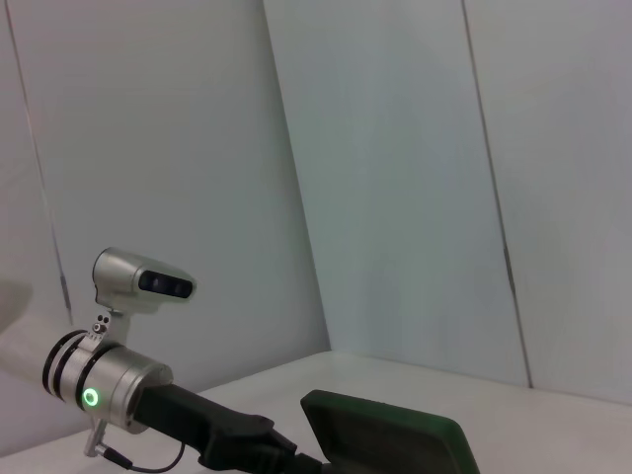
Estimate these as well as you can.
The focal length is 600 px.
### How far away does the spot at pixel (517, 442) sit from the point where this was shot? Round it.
It's roughly 52 cm from the lens.

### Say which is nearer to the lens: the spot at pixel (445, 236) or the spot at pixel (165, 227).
That would be the spot at pixel (445, 236).

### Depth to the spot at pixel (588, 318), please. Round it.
Approximately 57 cm.

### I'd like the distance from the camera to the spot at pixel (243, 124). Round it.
Close to 92 cm.

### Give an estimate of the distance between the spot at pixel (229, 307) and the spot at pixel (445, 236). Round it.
I get 37 cm.

